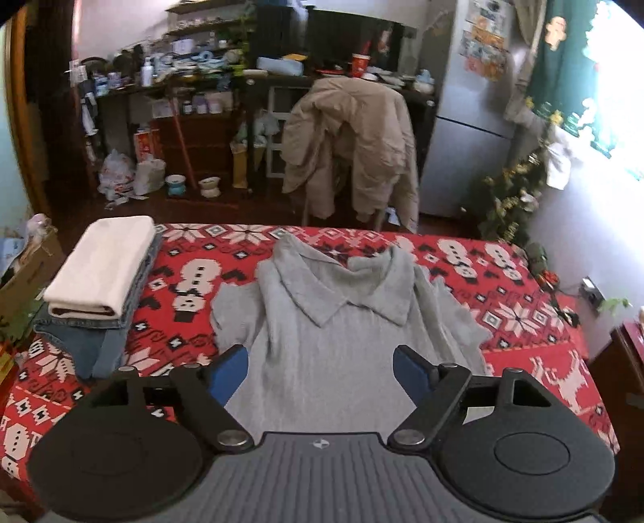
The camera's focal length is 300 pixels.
How far into the scene is the point at (315,184), counting from the camera?
1.237 meters.

Range to the red snowman-patterned cloth @ (523,322)?
0.458 meters.

What's the range from the camera to the point at (148,187)?
1.794 meters.

I want to know how far the red snowman-patterned cloth @ (523,322) is from the fridge @ (471,101).
1.342 meters.

